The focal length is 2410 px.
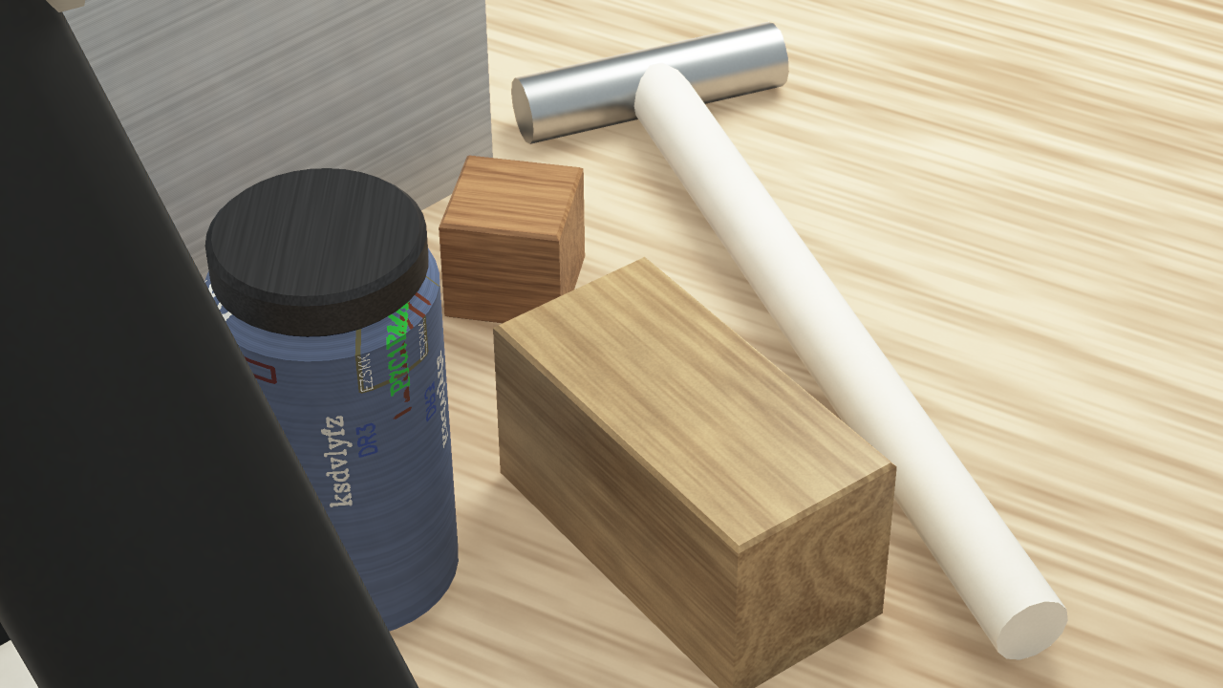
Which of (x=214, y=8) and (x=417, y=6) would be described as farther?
(x=417, y=6)

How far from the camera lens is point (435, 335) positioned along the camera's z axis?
70.6cm

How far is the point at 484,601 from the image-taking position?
0.78 m

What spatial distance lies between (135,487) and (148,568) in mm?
17

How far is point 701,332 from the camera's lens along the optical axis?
0.77 metres

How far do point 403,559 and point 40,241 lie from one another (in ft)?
0.96

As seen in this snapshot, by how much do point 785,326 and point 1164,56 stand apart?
255 millimetres

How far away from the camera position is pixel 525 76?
95.5 centimetres

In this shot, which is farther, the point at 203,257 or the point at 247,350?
the point at 203,257

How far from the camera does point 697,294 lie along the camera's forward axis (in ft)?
2.92

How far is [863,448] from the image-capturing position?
2.394ft

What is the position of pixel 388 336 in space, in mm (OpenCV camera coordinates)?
(-63, -2, 685)

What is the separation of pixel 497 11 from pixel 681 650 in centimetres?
37.6

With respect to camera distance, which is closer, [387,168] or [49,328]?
[49,328]

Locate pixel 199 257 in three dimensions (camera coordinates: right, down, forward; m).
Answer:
(-0.147, -0.031, 0.858)

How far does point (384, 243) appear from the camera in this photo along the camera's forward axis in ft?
2.26

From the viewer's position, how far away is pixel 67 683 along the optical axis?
1.634 ft
